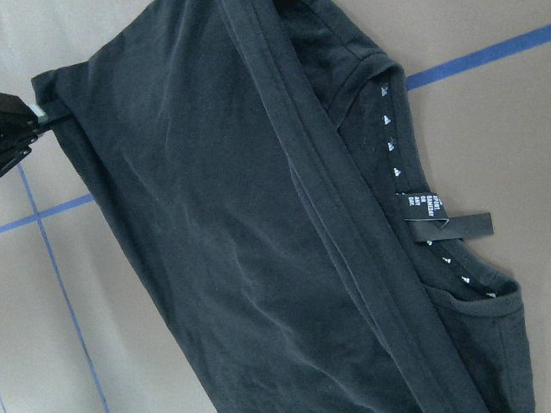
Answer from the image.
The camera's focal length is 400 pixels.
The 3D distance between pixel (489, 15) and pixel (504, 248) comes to 158 mm.
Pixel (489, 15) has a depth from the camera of 257 mm.
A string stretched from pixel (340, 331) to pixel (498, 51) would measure 253 mm.
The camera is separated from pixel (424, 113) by 288 mm.
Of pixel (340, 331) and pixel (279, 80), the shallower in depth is pixel (279, 80).
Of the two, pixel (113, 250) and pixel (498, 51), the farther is pixel (113, 250).
